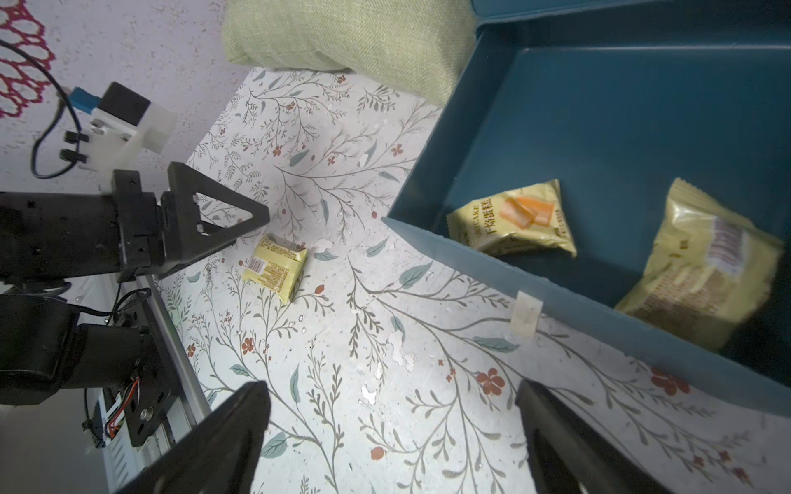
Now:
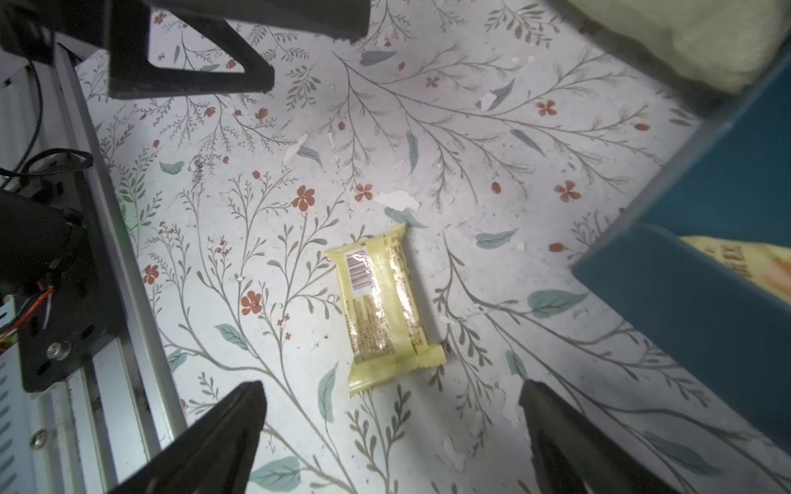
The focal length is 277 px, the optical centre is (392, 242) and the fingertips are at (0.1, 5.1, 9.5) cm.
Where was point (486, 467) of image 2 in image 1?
[387, 396]
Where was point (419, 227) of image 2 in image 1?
[334, 258]
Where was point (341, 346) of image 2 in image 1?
[299, 352]
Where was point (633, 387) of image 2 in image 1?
[464, 312]
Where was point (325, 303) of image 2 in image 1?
[287, 328]
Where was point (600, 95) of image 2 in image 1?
[427, 128]
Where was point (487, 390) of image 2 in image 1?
[383, 347]
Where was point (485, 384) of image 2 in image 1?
[381, 344]
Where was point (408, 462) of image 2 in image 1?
[344, 410]
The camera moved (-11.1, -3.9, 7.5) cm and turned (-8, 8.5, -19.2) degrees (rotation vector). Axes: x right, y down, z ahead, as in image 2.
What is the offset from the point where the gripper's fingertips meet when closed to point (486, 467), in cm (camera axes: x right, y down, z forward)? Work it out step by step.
Match in image 1: (387, 396)
Lens distortion: small
Corrected for the turn = (387, 396) rotated by (8, -8.5, 19.2) degrees = (305, 336)
Parallax in x = 305 − 486 = -181 px
Pixels from centre = 305 − 392 = -87 px
Depth = (focal length × move right − pixels from centre × move ahead) ÷ parallax = (277 × (-11.1) − (-87) × 7.5) ÷ (-181) = (-3074.7 − (-652.5)) ÷ (-181) = -2422.2 ÷ (-181) = 13.4 cm
Right of the camera ≈ 4.6 cm
Down from the camera ≈ 10.2 cm
From the fingertips = (right, down, depth) − fingertips = (4.6, 10.2, 13.4) − (0.1, 5.1, 9.5) = (4.5, 5.1, 3.9) cm
Is that point where the fingertips would close? no
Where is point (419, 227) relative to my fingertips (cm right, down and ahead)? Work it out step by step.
Match in image 1: (334, 258)
Lens distortion: small
Corrected for the turn = (334, 258) rotated by (8, -8.5, 19.2) degrees = (294, 192)
Parallax in x = 294 − 419 = -125 px
Pixels from centre = 294 − 392 = -98 px
Depth = (focal length × move right − pixels from centre × move ahead) ÷ parallax = (277 × (-11.1) − (-98) × 7.5) ÷ (-125) = (-3074.7 − (-735)) ÷ (-125) = -2339.7 ÷ (-125) = 18.7 cm
Right of the camera = (x − centre x) × depth ÷ focal length = (419 − 392) × 18.7 ÷ 277 = 1.8 cm
Down from the camera = (y − centre y) × depth ÷ focal length = (227 − 242) × 18.7 ÷ 277 = -1.0 cm
From the fingertips = (right, down, depth) − fingertips = (1.8, -1.0, 18.7) − (0.1, 5.1, 9.5) = (1.7, -6.1, 9.2) cm
Is that point where the fingertips would close? no
